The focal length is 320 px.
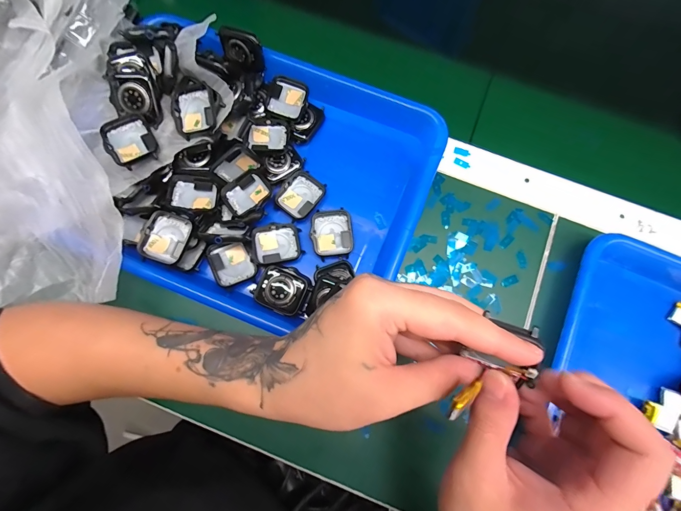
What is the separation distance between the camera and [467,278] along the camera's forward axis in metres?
0.305

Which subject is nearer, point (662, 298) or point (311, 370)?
point (311, 370)

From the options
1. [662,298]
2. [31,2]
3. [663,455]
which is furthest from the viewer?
[662,298]

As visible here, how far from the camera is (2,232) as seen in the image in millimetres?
260

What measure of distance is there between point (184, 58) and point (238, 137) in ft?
0.263

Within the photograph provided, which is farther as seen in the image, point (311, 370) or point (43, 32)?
point (43, 32)

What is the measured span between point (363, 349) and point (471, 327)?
5.1 cm

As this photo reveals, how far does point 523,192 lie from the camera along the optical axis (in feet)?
1.058

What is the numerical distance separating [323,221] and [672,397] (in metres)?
0.336

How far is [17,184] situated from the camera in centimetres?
26.1

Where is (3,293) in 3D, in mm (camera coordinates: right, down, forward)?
(-270, 31, 256)

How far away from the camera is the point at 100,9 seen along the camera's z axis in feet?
0.955

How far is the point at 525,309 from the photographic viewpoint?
299 mm

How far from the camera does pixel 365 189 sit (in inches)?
12.78

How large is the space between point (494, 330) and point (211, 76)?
30.0 centimetres

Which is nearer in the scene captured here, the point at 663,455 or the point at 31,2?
the point at 663,455

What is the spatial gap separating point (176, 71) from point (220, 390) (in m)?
0.276

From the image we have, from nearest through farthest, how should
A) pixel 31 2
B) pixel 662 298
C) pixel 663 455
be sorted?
pixel 663 455 → pixel 31 2 → pixel 662 298

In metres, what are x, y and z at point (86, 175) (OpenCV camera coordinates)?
(-0.201, -0.063, 0.253)

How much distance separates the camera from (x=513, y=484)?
0.537 feet

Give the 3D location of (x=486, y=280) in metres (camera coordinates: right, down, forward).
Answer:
(0.139, 0.024, 0.305)

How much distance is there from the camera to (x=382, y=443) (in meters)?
0.279

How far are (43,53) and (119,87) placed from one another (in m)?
0.063
